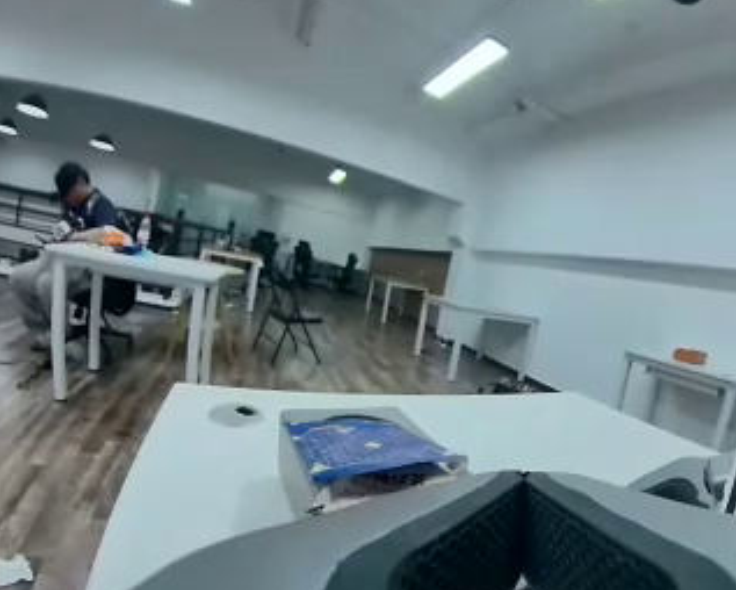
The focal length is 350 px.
deeper object, the spot at (x=460, y=358) vs the blue packet at (x=370, y=447)	spot at (x=460, y=358)
the spot at (x=349, y=73) depth from viewpoint (feet)	13.7
distance between the spot at (x=674, y=456) and the blue packet at (x=370, y=447) (feet)	1.6
the spot at (x=565, y=180) ↔ the spot at (x=706, y=419) distance (feet)	8.9
the spot at (x=377, y=310) observed depth (feet)	21.6
depth reading for the spot at (x=289, y=368) (feet)	9.9
camera range gap the spot at (x=706, y=419) over the spot at (x=674, y=456) (feet)	3.9
